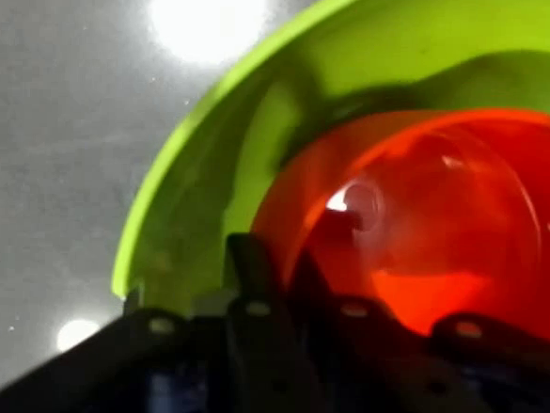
distance from camera to the surface at (x=226, y=44)	8.6 inches.
distance from camera to the surface at (x=83, y=133)	9.3 inches.
farther one between the surface at (x=427, y=153) and the surface at (x=38, y=147)	The surface at (x=38, y=147).
the surface at (x=83, y=133) distance from the surface at (x=446, y=150)	4.7 inches.
